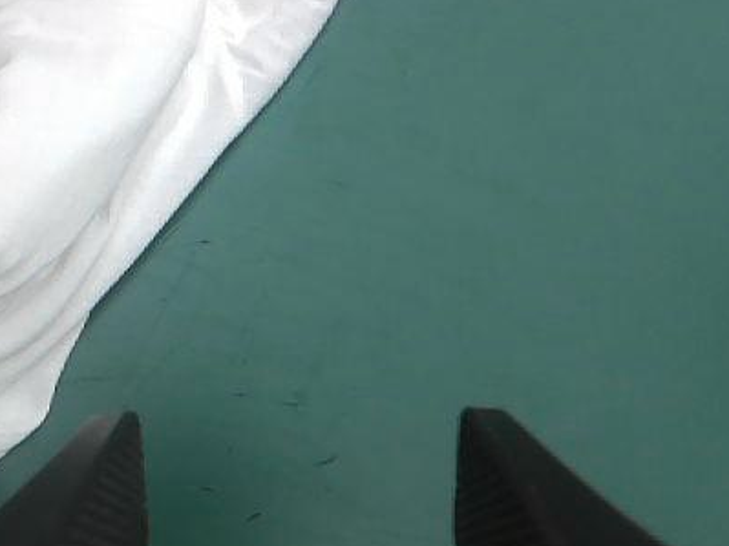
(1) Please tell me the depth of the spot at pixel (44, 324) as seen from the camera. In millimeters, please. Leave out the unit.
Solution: 315
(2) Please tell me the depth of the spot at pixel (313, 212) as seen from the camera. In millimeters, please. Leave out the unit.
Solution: 348
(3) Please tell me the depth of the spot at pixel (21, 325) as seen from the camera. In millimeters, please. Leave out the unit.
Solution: 314
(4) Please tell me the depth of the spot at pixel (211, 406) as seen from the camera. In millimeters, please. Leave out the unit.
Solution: 326
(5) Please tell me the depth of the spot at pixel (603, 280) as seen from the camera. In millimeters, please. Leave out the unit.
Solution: 369
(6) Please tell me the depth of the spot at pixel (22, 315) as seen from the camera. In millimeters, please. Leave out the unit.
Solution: 314
